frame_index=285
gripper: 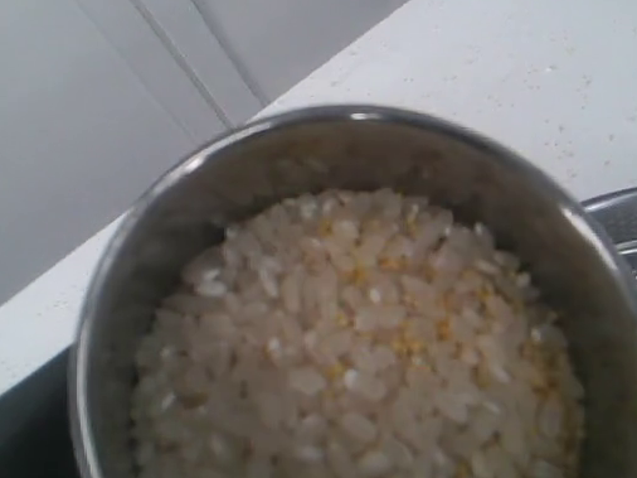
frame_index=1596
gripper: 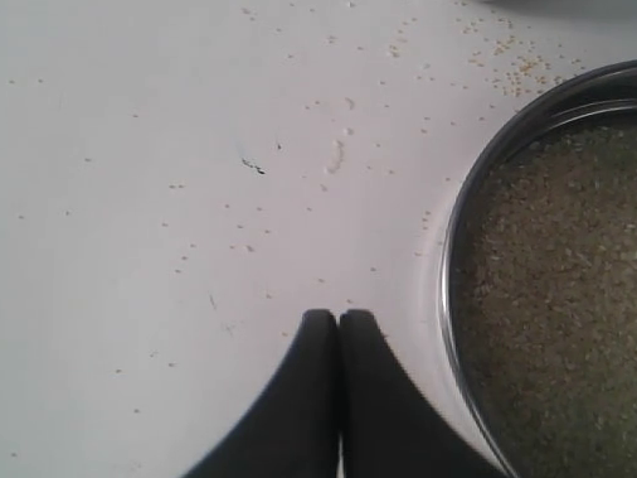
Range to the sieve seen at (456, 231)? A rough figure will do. about 26 centimeters
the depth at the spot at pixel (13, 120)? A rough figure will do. about 33 centimeters
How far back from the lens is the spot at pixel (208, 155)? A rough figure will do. about 32 centimeters
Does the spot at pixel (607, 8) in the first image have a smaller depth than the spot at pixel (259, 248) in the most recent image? no
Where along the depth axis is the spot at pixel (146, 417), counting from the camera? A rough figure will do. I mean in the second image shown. about 29 centimeters
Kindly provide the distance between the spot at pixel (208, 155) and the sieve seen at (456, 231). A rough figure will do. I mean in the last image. about 14 centimeters
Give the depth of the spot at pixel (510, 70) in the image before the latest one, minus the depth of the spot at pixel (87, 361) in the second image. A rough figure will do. 10 centimeters
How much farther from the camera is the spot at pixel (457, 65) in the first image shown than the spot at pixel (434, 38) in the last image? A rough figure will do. 9 centimeters
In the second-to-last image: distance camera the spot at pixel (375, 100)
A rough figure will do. about 43 centimeters
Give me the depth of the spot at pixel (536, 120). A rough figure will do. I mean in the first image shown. about 37 centimeters
